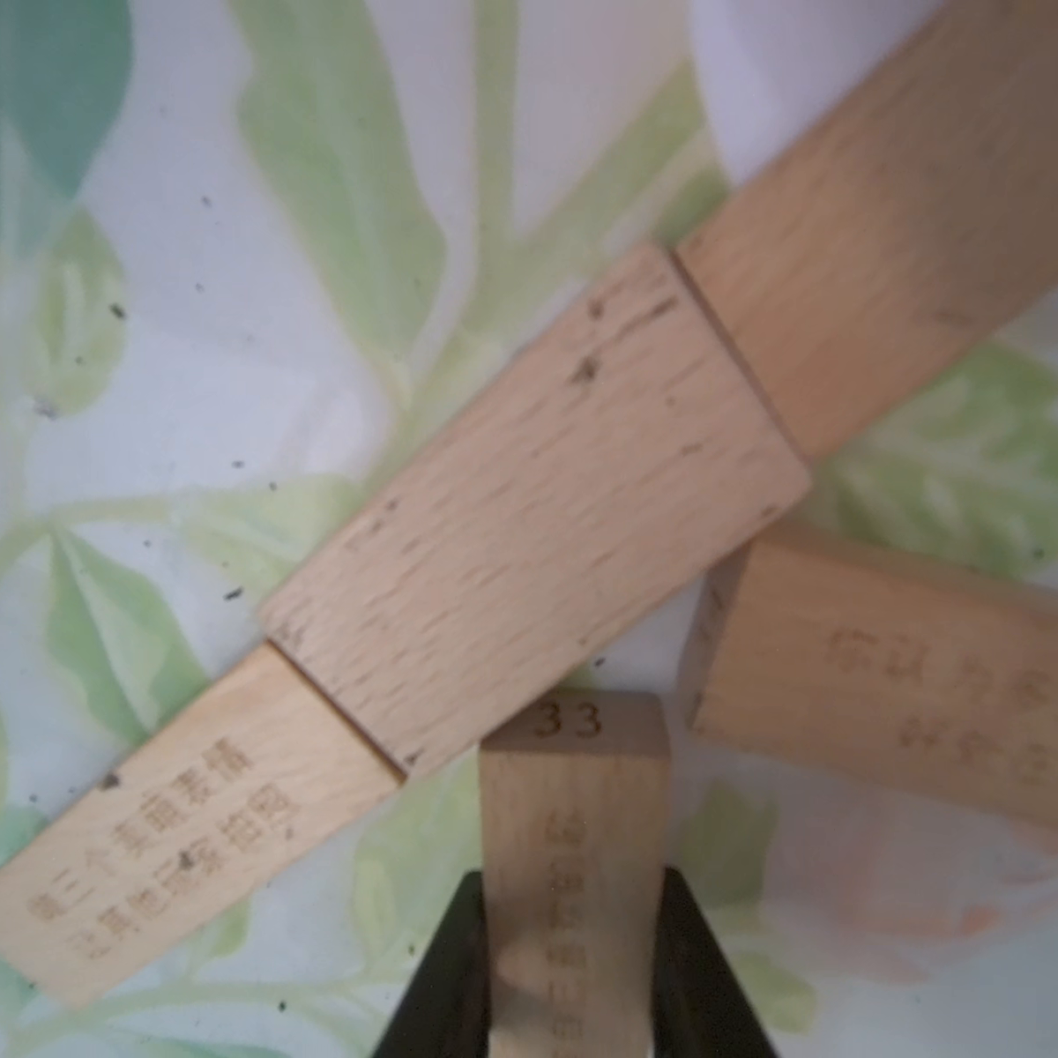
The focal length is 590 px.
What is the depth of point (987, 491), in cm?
7.7
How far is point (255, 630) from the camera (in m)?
0.091
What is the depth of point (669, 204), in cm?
6.8
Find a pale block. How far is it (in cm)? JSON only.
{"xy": [576, 765], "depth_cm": 8.0}
